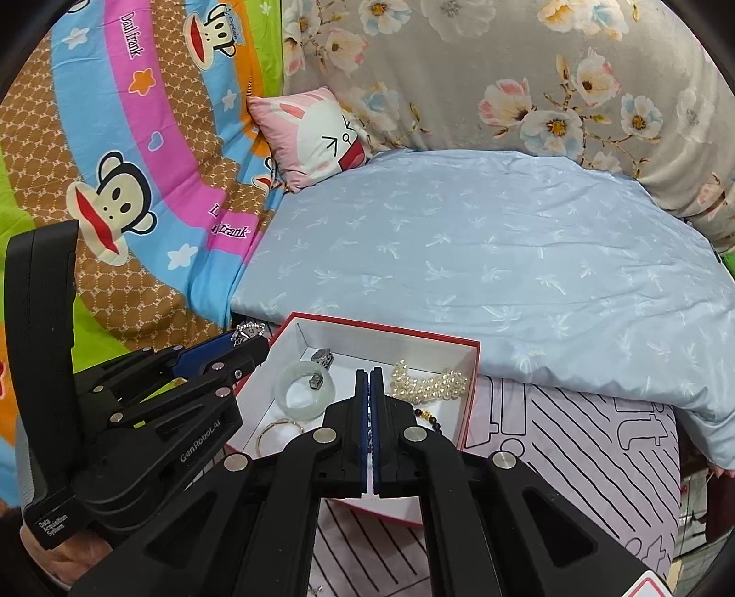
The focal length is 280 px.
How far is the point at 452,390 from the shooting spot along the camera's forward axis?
28.8cm

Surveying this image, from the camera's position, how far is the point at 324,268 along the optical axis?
452mm

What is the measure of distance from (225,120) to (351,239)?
50.3 cm

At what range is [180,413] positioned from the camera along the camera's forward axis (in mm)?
85

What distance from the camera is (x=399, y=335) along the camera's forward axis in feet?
0.994

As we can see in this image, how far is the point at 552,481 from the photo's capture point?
196mm

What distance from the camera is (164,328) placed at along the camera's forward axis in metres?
0.394

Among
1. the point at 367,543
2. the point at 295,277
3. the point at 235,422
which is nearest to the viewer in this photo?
the point at 235,422

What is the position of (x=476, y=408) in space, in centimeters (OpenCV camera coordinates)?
(11.6, 10.7, 28.0)

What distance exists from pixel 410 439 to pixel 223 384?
0.303 feet

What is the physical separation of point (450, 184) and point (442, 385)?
56.6cm

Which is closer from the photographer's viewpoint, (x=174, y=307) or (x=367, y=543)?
(x=367, y=543)

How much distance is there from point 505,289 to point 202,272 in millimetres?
507

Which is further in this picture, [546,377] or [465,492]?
[546,377]

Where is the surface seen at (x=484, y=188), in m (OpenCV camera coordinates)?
(0.291, -0.304, 0.631)

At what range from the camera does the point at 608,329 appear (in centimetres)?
27.3

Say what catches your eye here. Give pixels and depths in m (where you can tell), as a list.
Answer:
- pearls (429,383): 0.296 m
- jade bangle (305,391)

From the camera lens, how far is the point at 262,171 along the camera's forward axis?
0.672 m
